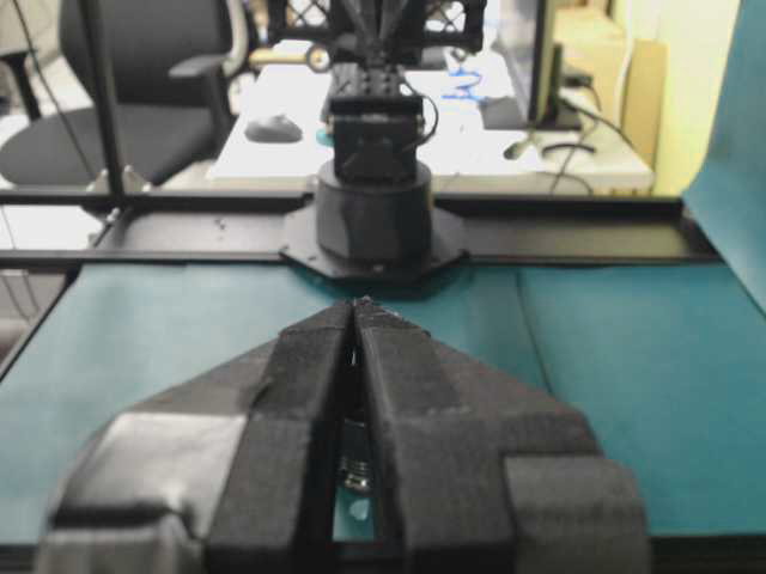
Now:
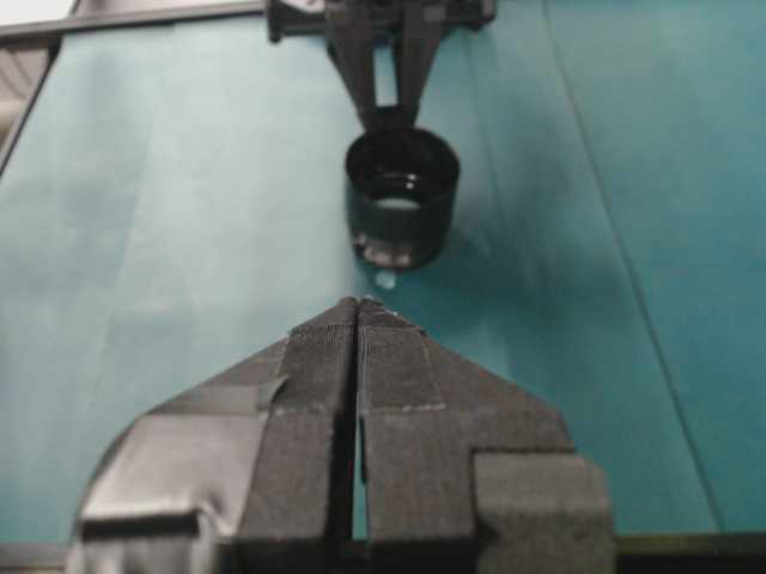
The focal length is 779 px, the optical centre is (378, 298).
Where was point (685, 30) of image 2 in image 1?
[642, 307]
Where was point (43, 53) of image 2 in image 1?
[61, 278]
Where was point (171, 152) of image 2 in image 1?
[169, 371]
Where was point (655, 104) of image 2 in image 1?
[617, 366]
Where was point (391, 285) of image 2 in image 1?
[368, 510]
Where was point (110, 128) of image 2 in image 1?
[114, 346]
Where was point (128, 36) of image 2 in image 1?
[143, 270]
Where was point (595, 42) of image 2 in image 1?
[563, 310]
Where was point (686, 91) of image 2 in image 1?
[645, 357]
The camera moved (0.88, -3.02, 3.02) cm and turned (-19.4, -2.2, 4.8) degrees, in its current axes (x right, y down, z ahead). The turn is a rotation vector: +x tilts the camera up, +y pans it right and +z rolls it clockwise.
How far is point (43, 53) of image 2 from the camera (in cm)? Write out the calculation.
In image 1: (61, 278)
Lens distortion: small
With the camera's turn undone = (61, 278) rotated by (19.4, 2.2, -4.8) degrees = (65, 32)
Parallax in x = 65 − 43 = 22 px
Pixels from centre = 65 − 378 = -313 px
Depth = (focal length × move right − pixels from centre × move ahead) ÷ parallax = (779 × 0.88 − (-313) × 3.02) ÷ 22 = (685.52 − (-945.26)) ÷ 22 = 1630.78 ÷ 22 = 74.1 cm
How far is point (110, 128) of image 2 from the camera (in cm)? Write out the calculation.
In image 1: (114, 346)
Lens distortion: small
With the camera's turn undone = (114, 346) rotated by (19.4, 2.2, -4.8) degrees = (133, 100)
Parallax in y = 100 − 128 = -28 px
Pixels from centre = 100 − 298 = -198 px
Depth = (focal length × move down − pixels from centre × move ahead) ÷ parallax = (779 × (-3.02) − (-198) × 3.02) ÷ (-28) = (-2352.58 − (-597.96)) ÷ (-28) = -1754.62 ÷ (-28) = 62.7 cm
